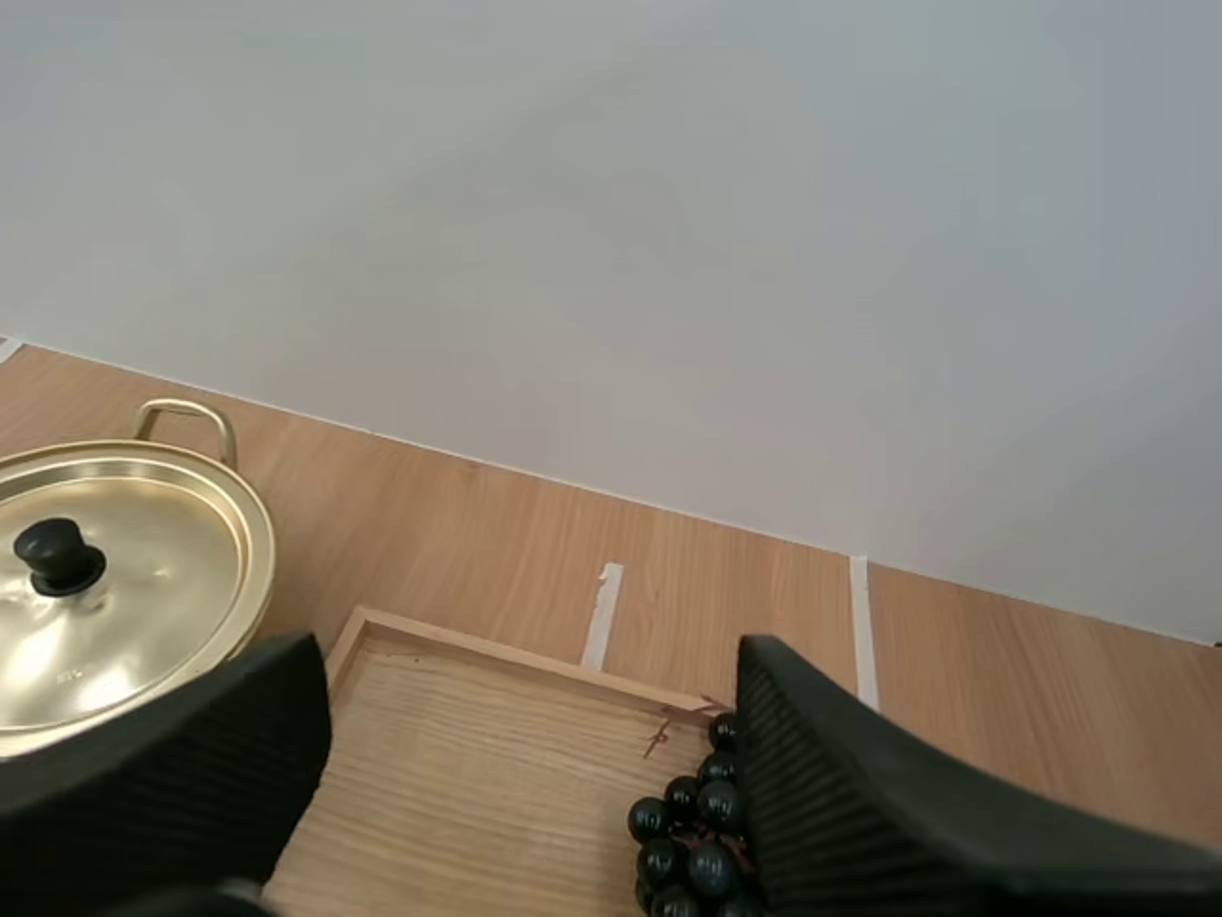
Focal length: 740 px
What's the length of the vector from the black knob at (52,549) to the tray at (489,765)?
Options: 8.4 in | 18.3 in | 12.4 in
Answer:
8.4 in
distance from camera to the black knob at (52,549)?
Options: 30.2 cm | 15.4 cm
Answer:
30.2 cm
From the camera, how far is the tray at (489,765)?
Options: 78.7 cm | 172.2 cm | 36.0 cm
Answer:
36.0 cm
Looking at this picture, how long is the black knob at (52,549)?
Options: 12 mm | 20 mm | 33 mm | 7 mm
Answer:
33 mm
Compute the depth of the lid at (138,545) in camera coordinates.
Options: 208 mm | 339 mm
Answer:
339 mm
